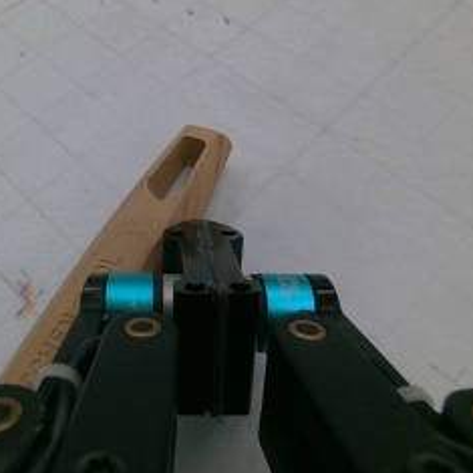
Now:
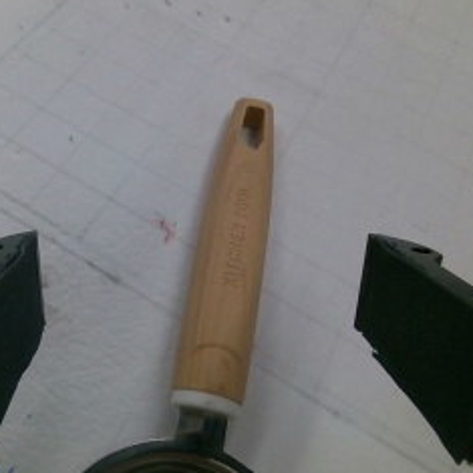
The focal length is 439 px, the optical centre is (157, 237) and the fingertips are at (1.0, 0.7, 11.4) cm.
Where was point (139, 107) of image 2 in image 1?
[62, 126]
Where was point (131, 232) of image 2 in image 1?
out of view
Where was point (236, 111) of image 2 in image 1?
[172, 142]
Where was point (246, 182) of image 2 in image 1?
[118, 248]
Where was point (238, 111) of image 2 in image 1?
[173, 142]
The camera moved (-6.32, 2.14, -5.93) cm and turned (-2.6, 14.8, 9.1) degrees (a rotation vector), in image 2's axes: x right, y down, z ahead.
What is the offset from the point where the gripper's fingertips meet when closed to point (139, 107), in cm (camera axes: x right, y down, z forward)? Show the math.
In image 1: (62, 126)
Lens distortion: small
Corrected for the turn = (62, 126) rotated by (2.6, -14.8, -9.1) degrees = (-89, 120)
Disparity in x = -89 - 139 = -228 px
Pixels from centre = -89 - 157 = -246 px
Depth = (focal length * move right - pixels from centre * move ahead) / disparity = (439 * (-6.32) - (-246) * (-5.93)) / (-228) = (-2774.48 - 1458.78) / (-228) = -4233.26 / (-228) = 18.6 cm
Right of the camera = (x - centre x) * depth / focal length = (139 - 157) * 18.6 / 439 = -0.8 cm
Down from the camera = (y - centre y) * depth / focal length = (107 - 237) * 18.6 / 439 = -5.5 cm
Offset = (right, down, depth) - fingertips = (-0.8, -5.5, 18.6) - (1.0, 0.7, 11.4) = (-1.8, -6.2, 7.2) cm
Is that point where the fingertips would close? no
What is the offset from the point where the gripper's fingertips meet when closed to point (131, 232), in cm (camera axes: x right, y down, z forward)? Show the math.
In image 1: out of view, so can't triangulate
Estimated depth: about 16.1 cm
Right of the camera = (x - centre x) * depth / focal length = (131 - 157) * 16.1 / 439 = -1.0 cm
Down from the camera = (y - centre y) * depth / focal length = (232 - 237) * 16.1 / 439 = -0.2 cm
Offset = (right, down, depth) - fingertips = (-1.0, -0.2, 16.1) - (1.0, 0.7, 11.4) = (-2.0, -0.9, 4.7) cm
Is that point where the fingertips would close? no
